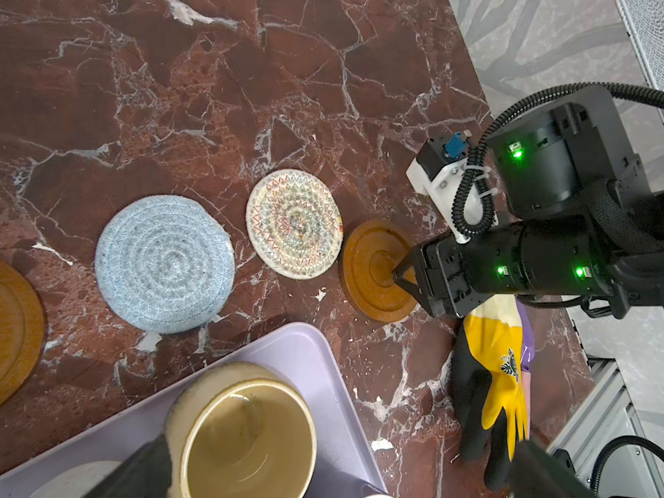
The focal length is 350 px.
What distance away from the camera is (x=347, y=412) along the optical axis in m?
0.341

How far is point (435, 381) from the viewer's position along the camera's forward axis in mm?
408

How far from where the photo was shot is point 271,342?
1.067ft

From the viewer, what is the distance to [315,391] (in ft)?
1.098

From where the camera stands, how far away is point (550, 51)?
0.551 metres

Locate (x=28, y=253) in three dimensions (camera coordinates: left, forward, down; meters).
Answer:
(0.220, 0.260, 0.004)

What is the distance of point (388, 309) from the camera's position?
39.1 cm

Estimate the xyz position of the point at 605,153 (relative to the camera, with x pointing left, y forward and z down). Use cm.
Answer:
(-15.7, 20.1, -5.1)

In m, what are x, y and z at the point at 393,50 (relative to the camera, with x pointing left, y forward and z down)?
(-0.086, 0.492, -0.254)

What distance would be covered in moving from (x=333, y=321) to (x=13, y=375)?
0.247m

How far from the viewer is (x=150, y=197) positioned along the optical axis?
30.1cm

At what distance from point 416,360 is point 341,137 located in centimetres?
25.8

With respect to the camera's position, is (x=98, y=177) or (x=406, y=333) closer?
(x=98, y=177)

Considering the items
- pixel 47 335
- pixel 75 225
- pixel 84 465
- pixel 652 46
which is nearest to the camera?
pixel 84 465

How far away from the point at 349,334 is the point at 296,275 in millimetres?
82

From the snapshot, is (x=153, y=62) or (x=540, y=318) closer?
(x=153, y=62)

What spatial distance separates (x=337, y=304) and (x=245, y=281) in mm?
98

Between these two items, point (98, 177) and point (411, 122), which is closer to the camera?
point (98, 177)

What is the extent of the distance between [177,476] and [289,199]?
238 millimetres

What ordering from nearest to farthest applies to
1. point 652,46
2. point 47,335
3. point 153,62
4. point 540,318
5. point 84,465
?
point 84,465 < point 47,335 < point 153,62 < point 652,46 < point 540,318

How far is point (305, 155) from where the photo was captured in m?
0.390

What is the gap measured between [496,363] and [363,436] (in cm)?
18.0

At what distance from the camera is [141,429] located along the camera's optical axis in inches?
10.43
